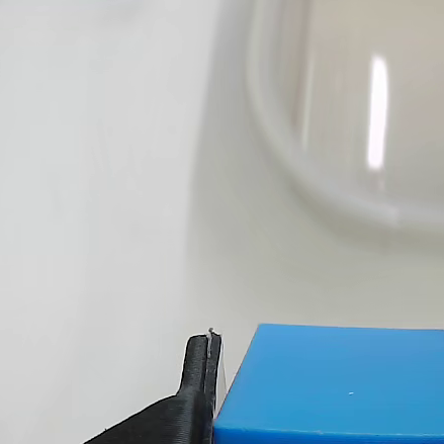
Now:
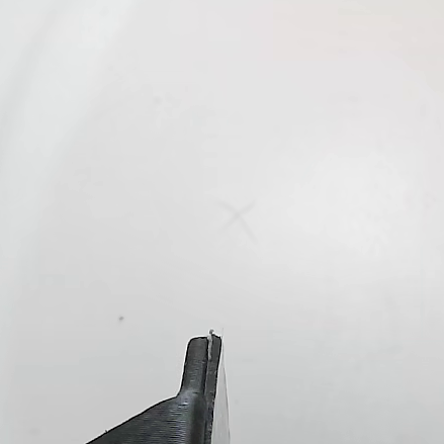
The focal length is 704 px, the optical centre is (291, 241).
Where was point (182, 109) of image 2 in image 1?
out of view
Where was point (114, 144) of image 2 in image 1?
out of view
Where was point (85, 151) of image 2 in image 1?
out of view
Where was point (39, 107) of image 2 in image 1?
out of view
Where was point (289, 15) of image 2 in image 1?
out of view
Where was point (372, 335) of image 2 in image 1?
out of view
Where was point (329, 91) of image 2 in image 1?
out of view
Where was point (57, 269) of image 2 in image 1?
out of view
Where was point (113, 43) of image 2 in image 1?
out of view
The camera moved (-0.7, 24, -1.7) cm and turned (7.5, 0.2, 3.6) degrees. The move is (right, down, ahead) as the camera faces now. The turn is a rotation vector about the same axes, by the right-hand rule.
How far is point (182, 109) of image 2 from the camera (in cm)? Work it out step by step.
In image 1: out of view, so can't triangulate
Depth by eye ≈ 25.3 cm
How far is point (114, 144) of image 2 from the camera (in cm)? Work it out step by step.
In image 1: out of view, so can't triangulate
Depth by eye ≈ 24.5 cm
